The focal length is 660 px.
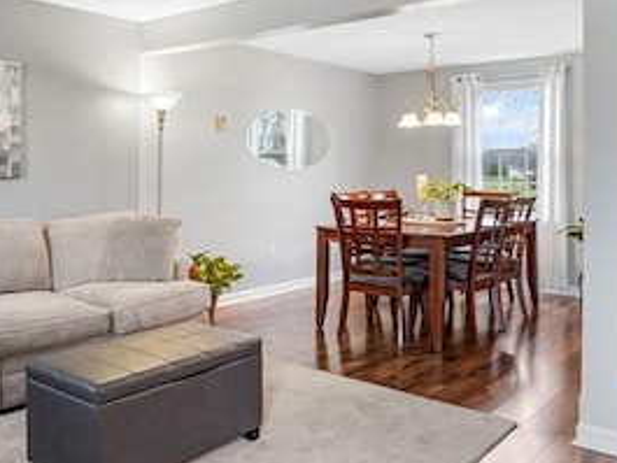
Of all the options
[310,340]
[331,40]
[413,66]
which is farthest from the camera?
[413,66]

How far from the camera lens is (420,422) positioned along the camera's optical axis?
3339 millimetres

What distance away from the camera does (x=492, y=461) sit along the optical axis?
3003mm

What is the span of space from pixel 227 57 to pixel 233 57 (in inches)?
4.0

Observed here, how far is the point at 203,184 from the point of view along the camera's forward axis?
5.62 m

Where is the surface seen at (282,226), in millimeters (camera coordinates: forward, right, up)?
(6618, -292, 65)

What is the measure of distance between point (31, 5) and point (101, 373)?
2843mm

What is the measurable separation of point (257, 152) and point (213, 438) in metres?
3.81

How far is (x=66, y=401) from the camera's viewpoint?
237 centimetres

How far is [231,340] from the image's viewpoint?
2957mm

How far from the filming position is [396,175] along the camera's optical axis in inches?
310

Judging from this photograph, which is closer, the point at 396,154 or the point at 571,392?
the point at 571,392

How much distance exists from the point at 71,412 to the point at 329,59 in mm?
5176

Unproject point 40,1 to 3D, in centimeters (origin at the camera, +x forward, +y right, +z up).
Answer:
(410, -180, 156)

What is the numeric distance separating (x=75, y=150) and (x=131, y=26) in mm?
1098

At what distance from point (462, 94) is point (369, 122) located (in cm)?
106

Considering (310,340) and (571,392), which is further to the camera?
(310,340)

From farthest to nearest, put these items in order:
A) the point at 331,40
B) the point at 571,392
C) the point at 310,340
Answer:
the point at 331,40 → the point at 310,340 → the point at 571,392

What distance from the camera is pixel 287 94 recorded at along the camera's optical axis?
21.3 feet

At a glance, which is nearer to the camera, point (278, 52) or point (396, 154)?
point (278, 52)

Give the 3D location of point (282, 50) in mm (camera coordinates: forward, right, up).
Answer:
(6238, -270, 1756)

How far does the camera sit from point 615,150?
10.0ft

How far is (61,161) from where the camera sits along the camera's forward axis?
4366 mm
